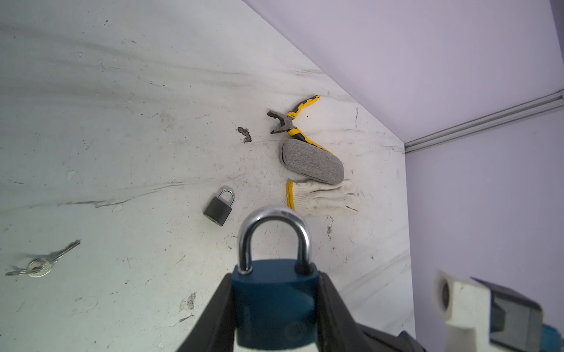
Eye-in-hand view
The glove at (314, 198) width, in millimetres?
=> Approximately 63 millimetres
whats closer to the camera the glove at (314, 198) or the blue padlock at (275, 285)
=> The blue padlock
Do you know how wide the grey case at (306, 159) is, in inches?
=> Approximately 2.4 inches
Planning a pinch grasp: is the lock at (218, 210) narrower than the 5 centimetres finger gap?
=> Yep
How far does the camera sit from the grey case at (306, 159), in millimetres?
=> Approximately 375 millimetres
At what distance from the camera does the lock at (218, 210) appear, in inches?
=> Approximately 11.3 inches
